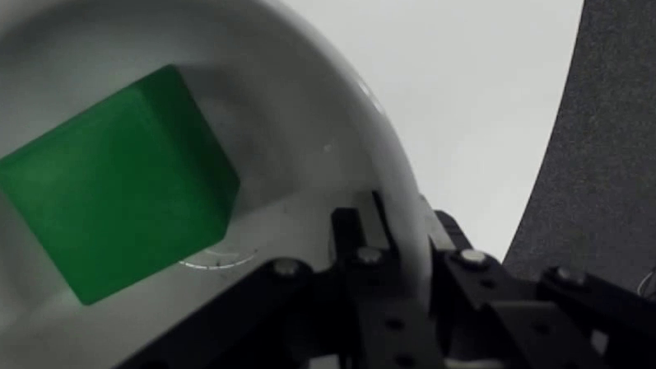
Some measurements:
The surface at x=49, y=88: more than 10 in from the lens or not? nope
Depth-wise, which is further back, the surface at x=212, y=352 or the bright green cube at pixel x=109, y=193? bright green cube at pixel x=109, y=193
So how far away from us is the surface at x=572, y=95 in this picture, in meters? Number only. 1.693
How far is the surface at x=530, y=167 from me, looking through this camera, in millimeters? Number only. 439
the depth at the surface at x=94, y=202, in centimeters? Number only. 17.9
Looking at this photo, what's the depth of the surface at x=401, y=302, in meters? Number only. 0.108
